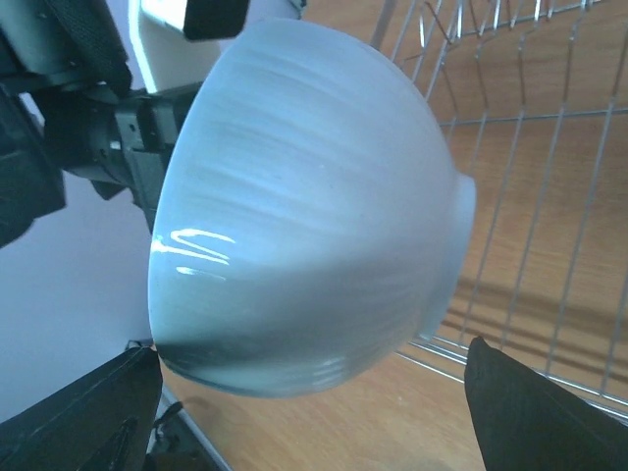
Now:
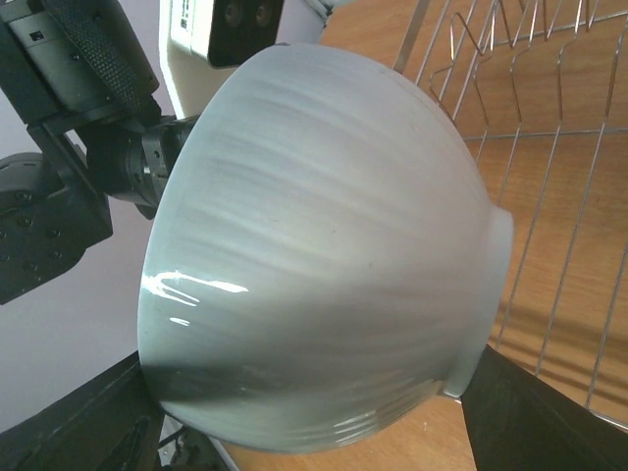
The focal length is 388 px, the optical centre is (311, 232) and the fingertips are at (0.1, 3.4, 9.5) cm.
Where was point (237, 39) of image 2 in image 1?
[212, 14]
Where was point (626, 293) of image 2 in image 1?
[582, 266]
